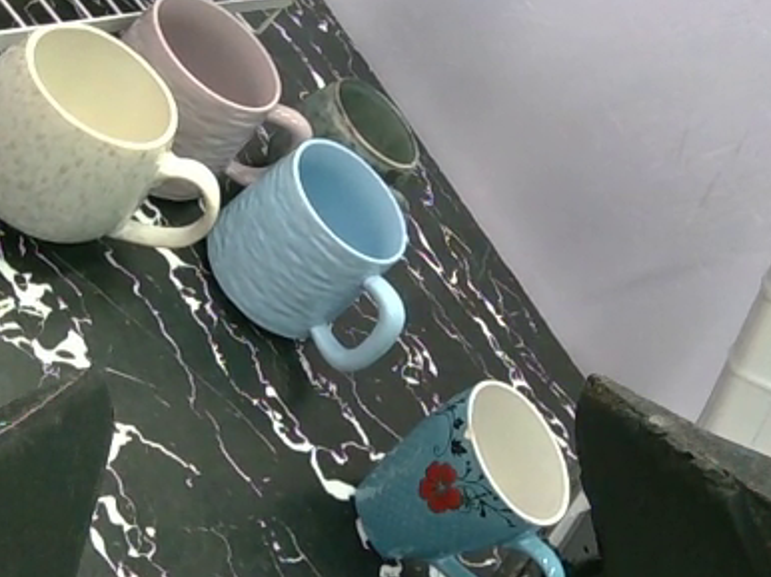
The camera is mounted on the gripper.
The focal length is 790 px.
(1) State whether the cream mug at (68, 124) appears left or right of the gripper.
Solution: Left
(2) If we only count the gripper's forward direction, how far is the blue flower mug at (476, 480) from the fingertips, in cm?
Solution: 9.6 cm
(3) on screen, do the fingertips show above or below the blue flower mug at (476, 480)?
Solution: Above
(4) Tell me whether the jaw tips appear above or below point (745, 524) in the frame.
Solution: Above
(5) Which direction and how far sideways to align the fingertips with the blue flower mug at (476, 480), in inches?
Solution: Right 2.5 in
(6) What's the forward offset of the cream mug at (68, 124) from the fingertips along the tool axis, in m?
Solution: 0.194 m
